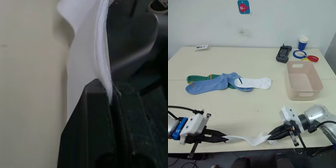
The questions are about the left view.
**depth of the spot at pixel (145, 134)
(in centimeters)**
It's 6.2 cm away.

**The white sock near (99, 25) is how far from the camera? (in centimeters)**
That's 9.1 cm.

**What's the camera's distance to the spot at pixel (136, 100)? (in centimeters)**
Roughly 7.2 cm from the viewpoint.

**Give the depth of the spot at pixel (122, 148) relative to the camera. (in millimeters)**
Roughly 63 mm from the viewpoint.

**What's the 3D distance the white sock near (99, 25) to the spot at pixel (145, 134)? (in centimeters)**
Roughly 5.0 cm.

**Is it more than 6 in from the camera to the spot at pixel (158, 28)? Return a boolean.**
True

